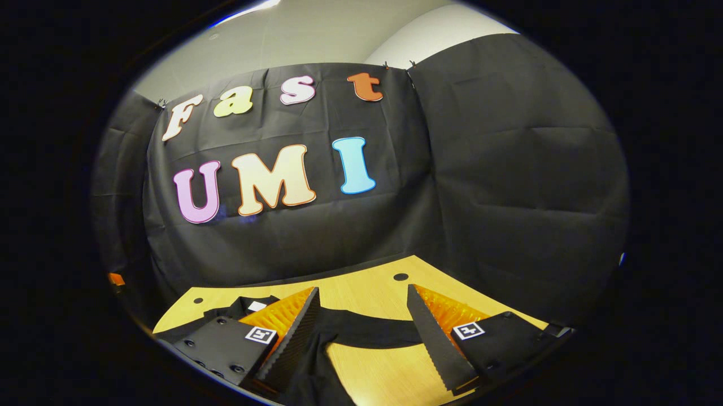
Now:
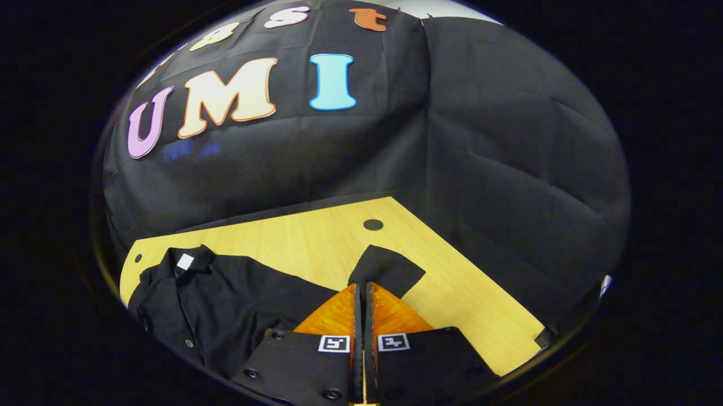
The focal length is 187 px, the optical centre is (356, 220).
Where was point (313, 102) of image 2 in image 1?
[343, 188]
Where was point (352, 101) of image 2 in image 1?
[373, 183]
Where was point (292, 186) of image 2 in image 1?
[336, 254]
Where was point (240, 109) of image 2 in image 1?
[288, 195]
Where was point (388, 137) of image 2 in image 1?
[406, 206]
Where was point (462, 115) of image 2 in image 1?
[461, 173]
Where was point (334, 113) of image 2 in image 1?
[360, 195]
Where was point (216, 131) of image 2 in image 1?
[271, 212]
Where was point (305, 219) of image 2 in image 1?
[350, 279]
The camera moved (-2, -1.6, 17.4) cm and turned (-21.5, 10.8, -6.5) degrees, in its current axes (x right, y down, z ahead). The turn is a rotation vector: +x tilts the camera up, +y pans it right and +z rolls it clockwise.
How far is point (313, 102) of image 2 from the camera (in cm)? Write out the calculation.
Same point in image 1: (343, 188)
Lens distortion: too large to triangulate
Depth ~ 48.0 cm
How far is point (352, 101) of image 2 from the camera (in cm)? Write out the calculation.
Same point in image 1: (373, 183)
Lens distortion: too large to triangulate
Depth ~ 52.6 cm
